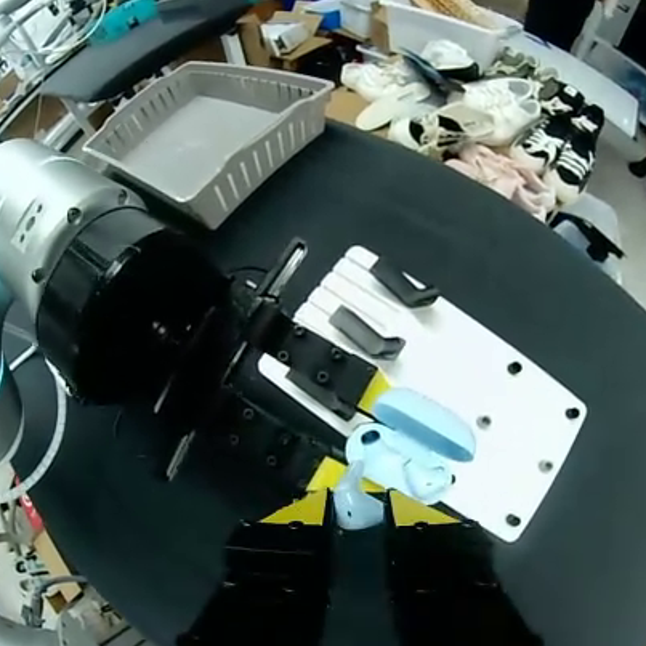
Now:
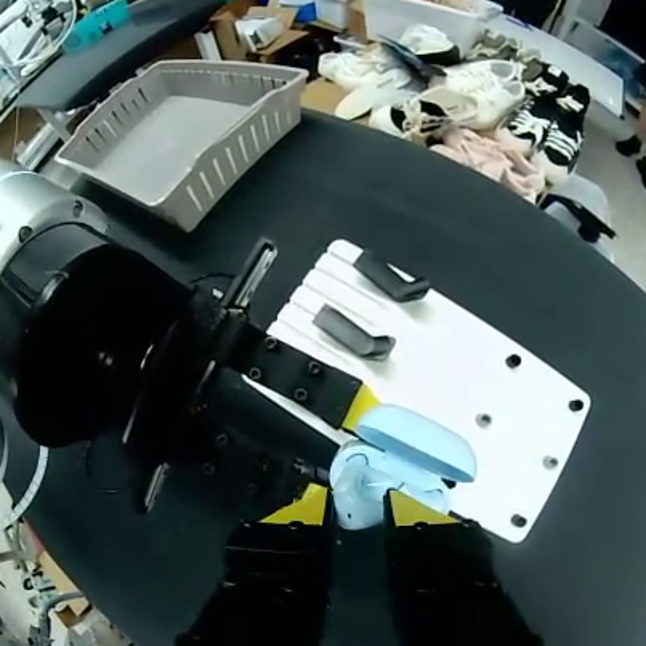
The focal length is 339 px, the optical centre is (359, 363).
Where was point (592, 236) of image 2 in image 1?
[600, 255]
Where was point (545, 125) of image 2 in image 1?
[559, 145]
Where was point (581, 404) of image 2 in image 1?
[577, 412]
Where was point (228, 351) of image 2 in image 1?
[260, 334]
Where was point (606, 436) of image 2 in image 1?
[602, 445]
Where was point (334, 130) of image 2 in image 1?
[354, 141]
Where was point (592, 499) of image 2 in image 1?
[585, 505]
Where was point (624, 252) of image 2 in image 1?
[632, 272]
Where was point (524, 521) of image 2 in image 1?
[519, 521]
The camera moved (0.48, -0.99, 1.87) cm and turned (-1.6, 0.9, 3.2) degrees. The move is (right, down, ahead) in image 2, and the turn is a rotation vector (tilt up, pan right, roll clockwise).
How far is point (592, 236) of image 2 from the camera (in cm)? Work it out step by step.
Match in image 1: (600, 255)
Lens distortion: too large to triangulate
Estimated depth: about 89.9 cm
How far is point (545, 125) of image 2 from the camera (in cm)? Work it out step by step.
Match in image 1: (559, 145)
Lens distortion: too large to triangulate
Estimated depth: about 57.2 cm
